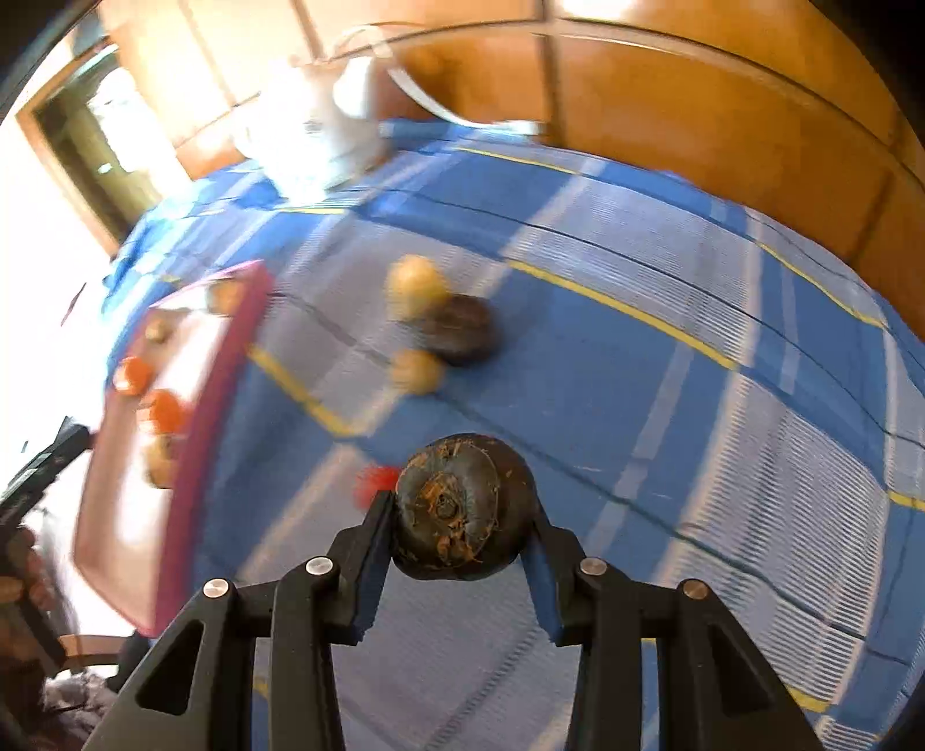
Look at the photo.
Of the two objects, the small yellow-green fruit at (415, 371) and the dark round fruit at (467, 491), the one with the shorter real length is the small yellow-green fruit.
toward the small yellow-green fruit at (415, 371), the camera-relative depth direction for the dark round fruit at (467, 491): farther
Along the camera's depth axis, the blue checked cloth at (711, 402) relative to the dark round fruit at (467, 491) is farther.
